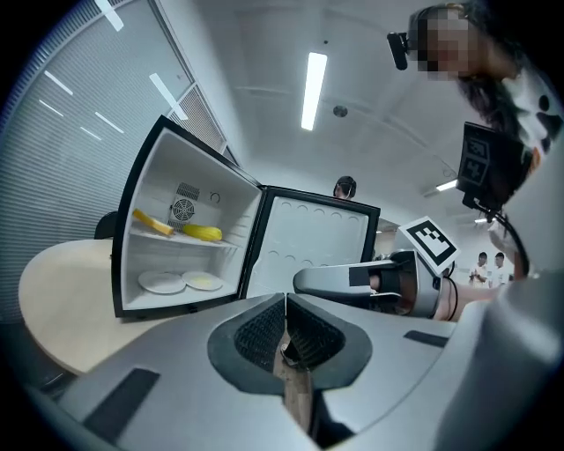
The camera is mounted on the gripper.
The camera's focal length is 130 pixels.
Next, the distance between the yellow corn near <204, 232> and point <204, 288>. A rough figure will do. Approx. 187 mm
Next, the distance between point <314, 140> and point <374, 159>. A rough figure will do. Approx. 1656 mm
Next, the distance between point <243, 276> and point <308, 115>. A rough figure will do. Approx. 2242 mm
